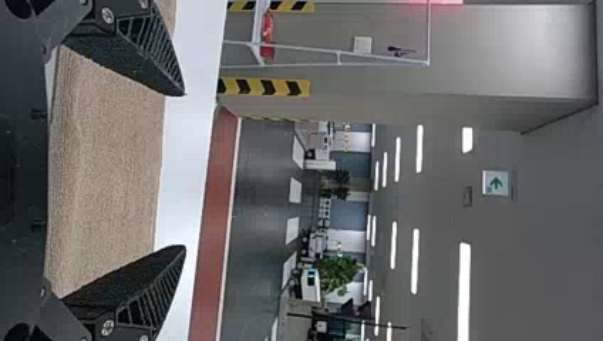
is the point at column 546, row 232 closer than 380 centimeters to the camera
Answer yes or no. yes
Depth to the point at column 573, row 172, please. No need to be exact. around 215 centimeters
Judge whether the point at column 118, row 183 lies more than 20 centimeters away from the camera. Answer yes or no. yes
distance camera the point at column 572, row 272
No need to be exact. around 211 centimeters
Which is the more faraway one, the point at column 568, row 237 or the point at column 343, row 286? the point at column 343, row 286
Camera-to-point at column 460, row 279 range? No need to be exact. around 392 centimeters
